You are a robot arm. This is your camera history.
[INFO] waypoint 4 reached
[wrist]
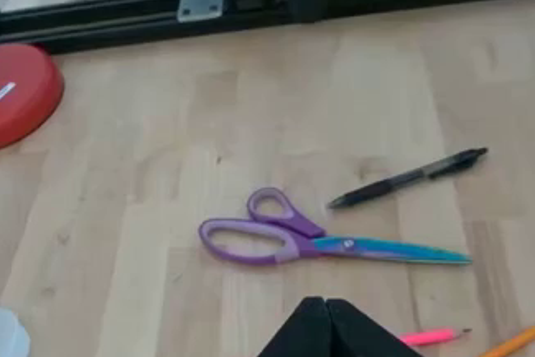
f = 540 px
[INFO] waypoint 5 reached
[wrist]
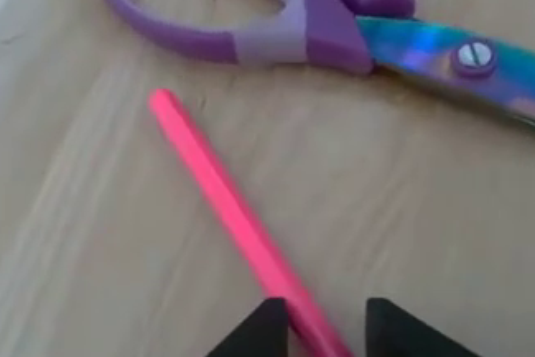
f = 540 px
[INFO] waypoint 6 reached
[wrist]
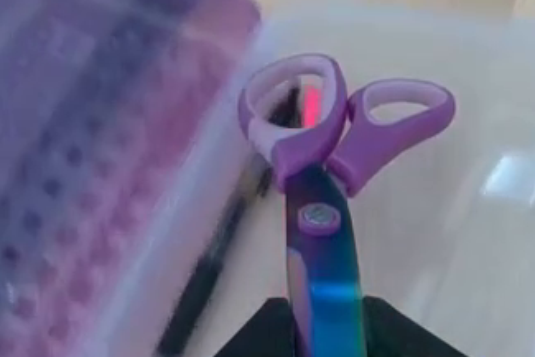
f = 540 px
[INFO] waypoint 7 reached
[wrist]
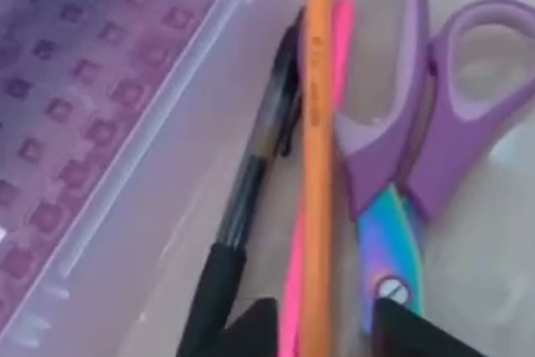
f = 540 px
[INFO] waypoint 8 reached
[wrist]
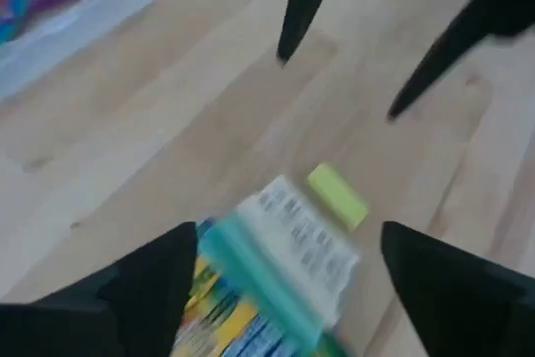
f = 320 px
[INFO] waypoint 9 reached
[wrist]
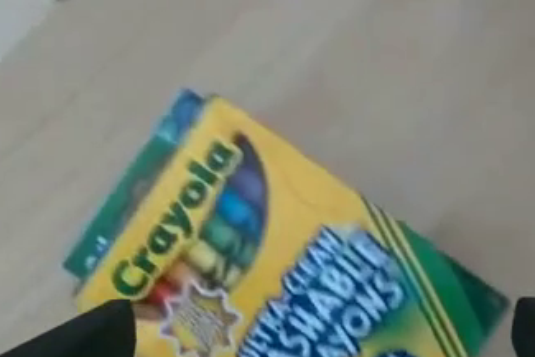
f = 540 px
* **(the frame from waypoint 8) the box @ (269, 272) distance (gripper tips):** 6.0 cm
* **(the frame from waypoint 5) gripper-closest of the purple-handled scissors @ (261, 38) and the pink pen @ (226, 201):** the pink pen
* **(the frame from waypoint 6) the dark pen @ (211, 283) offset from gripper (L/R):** 3.6 cm left
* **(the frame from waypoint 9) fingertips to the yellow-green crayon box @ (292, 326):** 3.7 cm
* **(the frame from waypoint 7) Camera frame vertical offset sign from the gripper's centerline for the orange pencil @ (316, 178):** up
